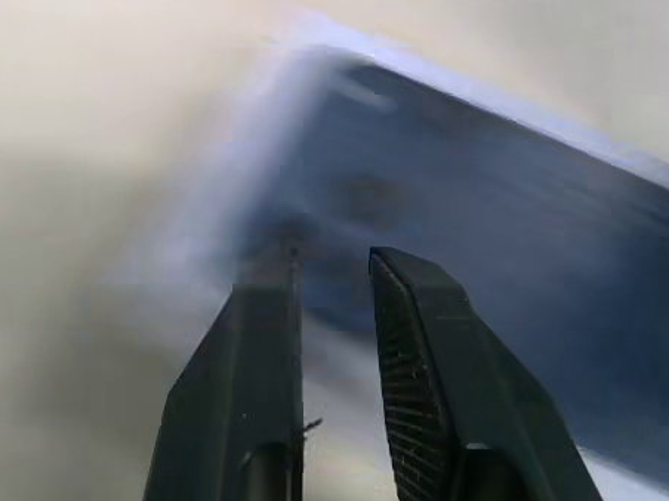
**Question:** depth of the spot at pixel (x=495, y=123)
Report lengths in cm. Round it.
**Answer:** 14cm

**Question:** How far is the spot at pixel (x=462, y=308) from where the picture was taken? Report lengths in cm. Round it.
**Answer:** 7cm

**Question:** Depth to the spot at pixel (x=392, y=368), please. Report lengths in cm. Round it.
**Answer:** 8cm

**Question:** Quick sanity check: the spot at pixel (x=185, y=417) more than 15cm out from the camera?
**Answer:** no

